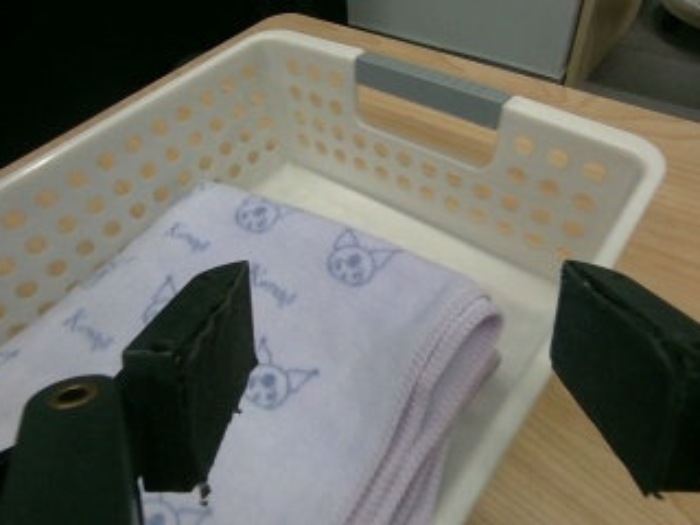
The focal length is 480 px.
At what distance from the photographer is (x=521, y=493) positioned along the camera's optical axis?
6.82 inches

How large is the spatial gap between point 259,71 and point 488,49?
120.9 centimetres

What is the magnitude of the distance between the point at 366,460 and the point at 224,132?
185 mm

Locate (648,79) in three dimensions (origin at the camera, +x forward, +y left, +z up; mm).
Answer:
(1282, -828, 506)

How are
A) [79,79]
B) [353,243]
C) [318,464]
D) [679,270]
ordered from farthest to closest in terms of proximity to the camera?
1. [79,79]
2. [679,270]
3. [353,243]
4. [318,464]

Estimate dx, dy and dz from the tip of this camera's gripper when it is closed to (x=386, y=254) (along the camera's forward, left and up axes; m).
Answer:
(0.083, -0.003, 0.010)

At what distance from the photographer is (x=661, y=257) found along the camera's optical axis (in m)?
0.233

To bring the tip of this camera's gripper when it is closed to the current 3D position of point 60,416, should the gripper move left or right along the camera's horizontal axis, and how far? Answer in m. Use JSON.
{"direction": "left", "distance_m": 0.050}

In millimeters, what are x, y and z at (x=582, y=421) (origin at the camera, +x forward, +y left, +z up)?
(187, -93, -64)

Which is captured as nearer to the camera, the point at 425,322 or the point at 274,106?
the point at 425,322

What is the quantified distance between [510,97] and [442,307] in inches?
3.69

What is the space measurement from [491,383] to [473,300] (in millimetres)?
50

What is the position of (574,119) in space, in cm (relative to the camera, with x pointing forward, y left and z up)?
(18.1, -8.7, 5.6)

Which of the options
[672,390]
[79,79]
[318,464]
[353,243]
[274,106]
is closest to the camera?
[672,390]

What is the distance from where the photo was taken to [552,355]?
0.099 metres

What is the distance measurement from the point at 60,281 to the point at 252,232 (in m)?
0.095

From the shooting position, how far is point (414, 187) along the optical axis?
0.820ft

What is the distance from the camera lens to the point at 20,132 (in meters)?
0.719

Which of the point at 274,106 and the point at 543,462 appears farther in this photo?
the point at 274,106

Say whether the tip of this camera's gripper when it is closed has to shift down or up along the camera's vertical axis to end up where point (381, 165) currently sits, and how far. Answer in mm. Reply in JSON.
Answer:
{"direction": "up", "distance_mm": 59}

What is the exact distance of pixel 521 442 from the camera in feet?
0.604

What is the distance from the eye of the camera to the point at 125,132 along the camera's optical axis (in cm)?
21.9

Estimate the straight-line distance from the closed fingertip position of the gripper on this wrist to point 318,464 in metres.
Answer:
0.085

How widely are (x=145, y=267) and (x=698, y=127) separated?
0.335 metres

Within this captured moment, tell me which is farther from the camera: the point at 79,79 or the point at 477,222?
the point at 79,79

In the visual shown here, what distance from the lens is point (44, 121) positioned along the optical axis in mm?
739

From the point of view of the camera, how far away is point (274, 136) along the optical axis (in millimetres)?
289
